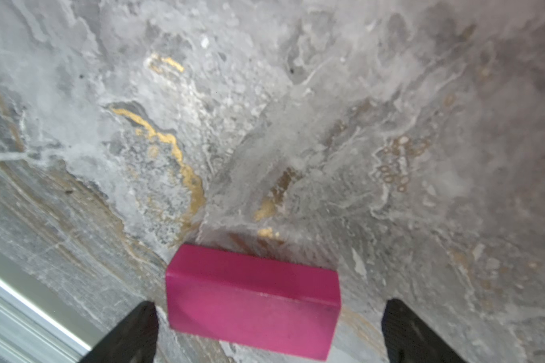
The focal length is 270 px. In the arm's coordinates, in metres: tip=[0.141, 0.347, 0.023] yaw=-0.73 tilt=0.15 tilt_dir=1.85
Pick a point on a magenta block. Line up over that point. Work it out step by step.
Magenta block: at (252, 301)
Spot straight below the gripper: (274, 317)
Error right in the picture: about -0.007 m
Error up in the picture: about 0.010 m
Picture right, in the arm's axes = (cos(yaw), sin(yaw)) = (cos(-0.73), sin(-0.73)) = (0.745, -0.667)
Picture up, in the arm's axes = (-sin(yaw), cos(yaw)) = (0.667, 0.745)
Move = error right * picture right + error up * picture up = -0.007 * (0.745, -0.667) + 0.010 * (0.667, 0.745) = (0.001, 0.012) m
Target = tip + move = (0.141, 0.347) + (0.001, 0.012) = (0.142, 0.359) m
Distance to move = sqrt(0.001^2 + 0.012^2) = 0.012 m
Lined up before moving (within 0.02 m)? 0.012 < 0.02, so yes
